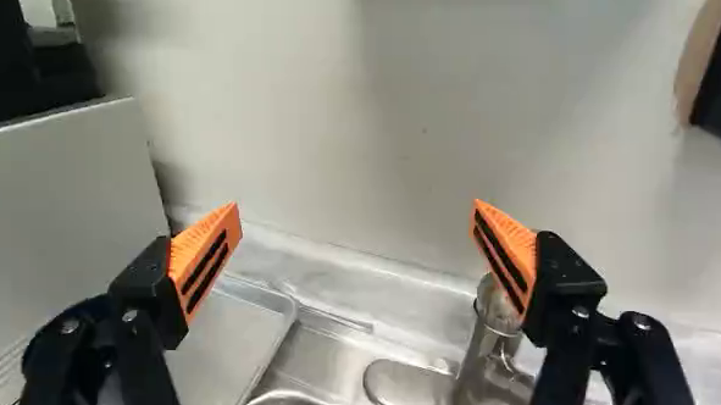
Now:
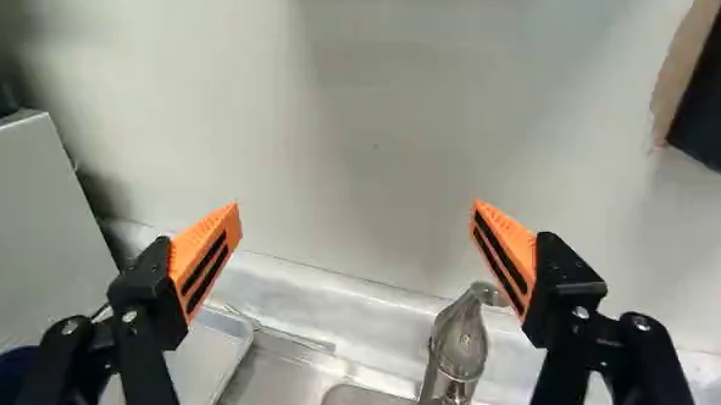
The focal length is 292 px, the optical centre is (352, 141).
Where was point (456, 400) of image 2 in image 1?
[502, 356]
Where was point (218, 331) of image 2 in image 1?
[263, 307]
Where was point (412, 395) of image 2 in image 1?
[450, 372]
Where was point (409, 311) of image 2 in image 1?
[447, 292]
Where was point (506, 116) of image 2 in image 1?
[543, 101]
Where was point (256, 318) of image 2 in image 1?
[298, 299]
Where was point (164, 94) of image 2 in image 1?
[231, 86]
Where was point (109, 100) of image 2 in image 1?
[180, 92]
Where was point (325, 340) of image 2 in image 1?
[364, 320]
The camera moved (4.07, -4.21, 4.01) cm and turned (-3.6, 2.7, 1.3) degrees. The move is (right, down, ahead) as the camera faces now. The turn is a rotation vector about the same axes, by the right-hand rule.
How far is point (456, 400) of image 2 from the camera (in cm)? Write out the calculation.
Match in image 1: (502, 356)
Lens distortion: small
With the camera's turn undone = (502, 356) rotated by (3.6, -2.7, -1.3) degrees = (484, 322)
Disparity in y = 322 - 400 = -78 px
Pixels from centre = 322 - 141 = 181 px
Depth = (focal length * move down - pixels from centre * move ahead) / disparity = (292 * (-4.21) - 181 * 4.01) / (-78) = (-1229.32 - 725.81) / (-78) = -1955.13 / (-78) = 25.1 cm
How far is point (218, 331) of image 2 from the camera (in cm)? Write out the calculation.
Match in image 1: (263, 307)
Lens distortion: small
With the camera's turn undone = (263, 307) rotated by (3.6, -2.7, -1.3) degrees = (255, 288)
Disparity in y = 288 - 331 = -43 px
Pixels from centre = 288 - 141 = 147 px
Depth = (focal length * move down - pixels from centre * move ahead) / disparity = (292 * (-4.21) - 147 * 4.01) / (-43) = (-1229.32 - 589.47) / (-43) = -1818.79 / (-43) = 42.3 cm
